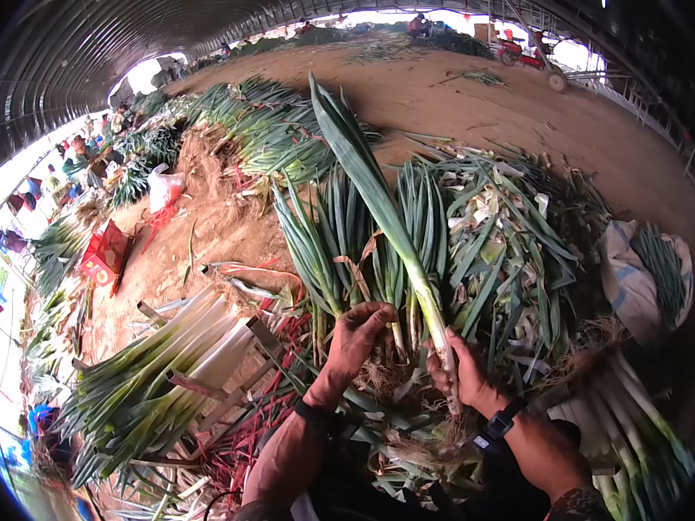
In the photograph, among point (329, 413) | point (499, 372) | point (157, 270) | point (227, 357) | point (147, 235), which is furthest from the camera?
point (147, 235)

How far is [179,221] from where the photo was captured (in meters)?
1.532

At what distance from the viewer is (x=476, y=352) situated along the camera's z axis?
75.3cm

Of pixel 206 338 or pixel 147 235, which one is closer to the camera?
pixel 206 338

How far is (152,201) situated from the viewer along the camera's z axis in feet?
5.271

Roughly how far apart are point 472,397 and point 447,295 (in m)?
0.514

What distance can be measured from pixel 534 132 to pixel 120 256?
348.4 centimetres

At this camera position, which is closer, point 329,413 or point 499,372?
point 329,413

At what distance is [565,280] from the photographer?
679 mm

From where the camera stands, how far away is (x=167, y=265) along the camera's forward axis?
1.308 m

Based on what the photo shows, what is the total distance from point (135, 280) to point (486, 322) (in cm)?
182.9

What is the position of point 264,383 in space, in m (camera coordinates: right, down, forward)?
(-0.295, 0.439, 0.847)

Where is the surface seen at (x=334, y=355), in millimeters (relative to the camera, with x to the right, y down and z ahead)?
(-19, 135, 362)

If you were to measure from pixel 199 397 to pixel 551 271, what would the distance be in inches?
46.83

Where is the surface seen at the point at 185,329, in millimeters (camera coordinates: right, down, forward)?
(-481, 206, 671)

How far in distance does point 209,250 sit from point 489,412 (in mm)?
1422

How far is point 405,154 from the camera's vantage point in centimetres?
157.2

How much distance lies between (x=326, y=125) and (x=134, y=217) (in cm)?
216.1

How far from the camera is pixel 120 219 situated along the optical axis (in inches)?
67.05

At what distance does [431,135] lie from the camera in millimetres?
1711

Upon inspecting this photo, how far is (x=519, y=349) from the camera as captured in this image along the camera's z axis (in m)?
0.748

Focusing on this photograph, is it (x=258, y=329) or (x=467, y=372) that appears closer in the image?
(x=467, y=372)

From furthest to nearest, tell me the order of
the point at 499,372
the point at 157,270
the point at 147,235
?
the point at 147,235 > the point at 157,270 > the point at 499,372
